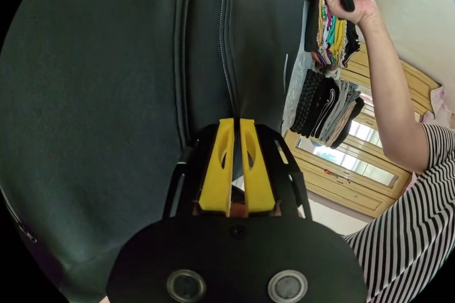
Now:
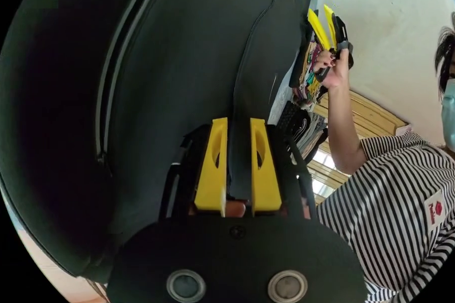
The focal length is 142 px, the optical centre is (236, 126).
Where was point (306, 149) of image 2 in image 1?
[338, 126]
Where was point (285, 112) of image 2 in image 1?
[307, 84]
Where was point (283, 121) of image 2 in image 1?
[306, 96]
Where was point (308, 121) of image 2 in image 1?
[337, 92]
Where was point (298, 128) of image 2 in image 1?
[325, 101]
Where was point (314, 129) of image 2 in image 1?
[345, 101]
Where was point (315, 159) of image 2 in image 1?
[349, 132]
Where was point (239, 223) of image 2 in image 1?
on the gripper
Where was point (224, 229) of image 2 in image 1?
on the gripper
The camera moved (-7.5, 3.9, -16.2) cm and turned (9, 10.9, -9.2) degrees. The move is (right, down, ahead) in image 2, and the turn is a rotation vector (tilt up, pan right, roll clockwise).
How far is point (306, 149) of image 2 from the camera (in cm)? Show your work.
Match in image 1: (338, 126)
Lens distortion: too large to triangulate
Estimated depth: about 98.2 cm
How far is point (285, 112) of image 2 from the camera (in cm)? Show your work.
Match in image 1: (307, 84)
Lens distortion: too large to triangulate
Estimated depth: about 101.9 cm
